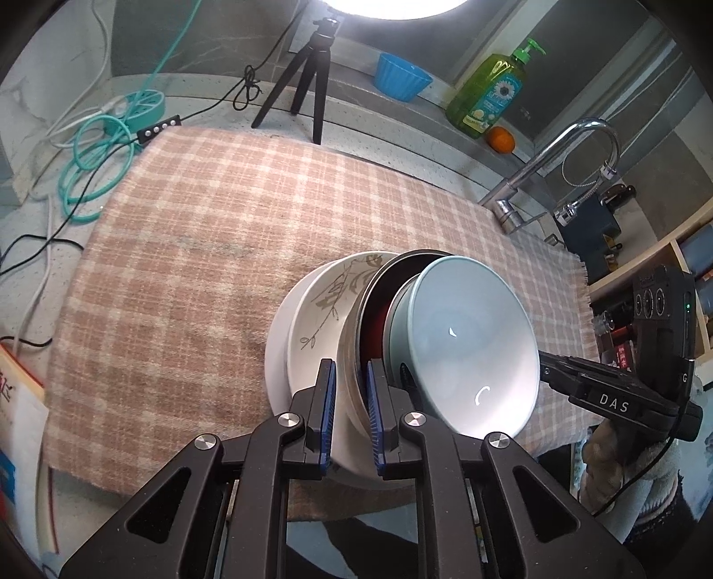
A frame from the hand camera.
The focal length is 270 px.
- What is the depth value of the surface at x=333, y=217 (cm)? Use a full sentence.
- The surface at x=333, y=217 has a depth from the camera of 29.1 centimeters.
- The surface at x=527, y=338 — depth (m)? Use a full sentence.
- The depth of the surface at x=527, y=338 is 0.152 meters.
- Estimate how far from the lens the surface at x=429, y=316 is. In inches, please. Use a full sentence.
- The surface at x=429, y=316 lies at roughly 5.3 inches from the camera.
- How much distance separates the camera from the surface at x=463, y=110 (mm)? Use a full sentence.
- Relative to the camera, the surface at x=463, y=110 sits at a depth of 433 millimeters.
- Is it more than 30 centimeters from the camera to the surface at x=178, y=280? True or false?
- False.
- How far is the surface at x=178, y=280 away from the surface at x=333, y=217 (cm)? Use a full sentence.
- The Euclidean distance from the surface at x=178, y=280 to the surface at x=333, y=217 measures 17.2 centimeters.
